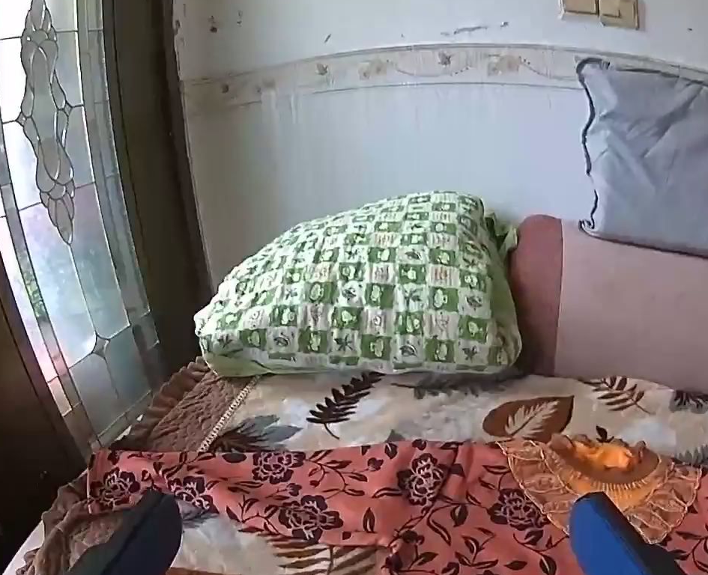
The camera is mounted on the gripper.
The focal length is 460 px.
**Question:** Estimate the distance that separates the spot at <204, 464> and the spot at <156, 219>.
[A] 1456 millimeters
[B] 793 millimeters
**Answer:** [B]

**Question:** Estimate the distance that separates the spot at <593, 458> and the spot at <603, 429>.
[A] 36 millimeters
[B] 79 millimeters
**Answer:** [B]

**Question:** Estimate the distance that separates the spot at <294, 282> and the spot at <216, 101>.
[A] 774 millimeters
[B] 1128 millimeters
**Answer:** [A]

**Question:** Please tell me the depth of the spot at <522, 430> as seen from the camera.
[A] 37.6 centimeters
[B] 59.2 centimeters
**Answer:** [B]

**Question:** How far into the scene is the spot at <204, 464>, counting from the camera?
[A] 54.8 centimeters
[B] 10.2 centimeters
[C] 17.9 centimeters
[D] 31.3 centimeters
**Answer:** [A]

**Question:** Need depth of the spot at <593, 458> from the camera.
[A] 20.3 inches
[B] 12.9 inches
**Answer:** [A]

